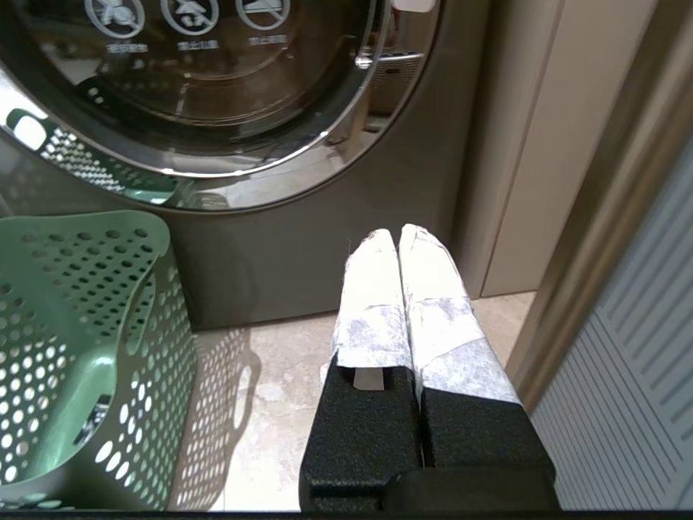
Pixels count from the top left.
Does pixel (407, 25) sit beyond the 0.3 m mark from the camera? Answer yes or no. yes
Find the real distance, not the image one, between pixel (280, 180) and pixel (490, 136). 0.310 m
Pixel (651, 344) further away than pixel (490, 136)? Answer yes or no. no
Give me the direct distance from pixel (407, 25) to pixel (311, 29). 0.107 m
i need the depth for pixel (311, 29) 0.519 m
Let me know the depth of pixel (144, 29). 0.489 m
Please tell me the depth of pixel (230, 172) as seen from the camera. 0.607 m
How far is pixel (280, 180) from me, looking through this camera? 0.630 m
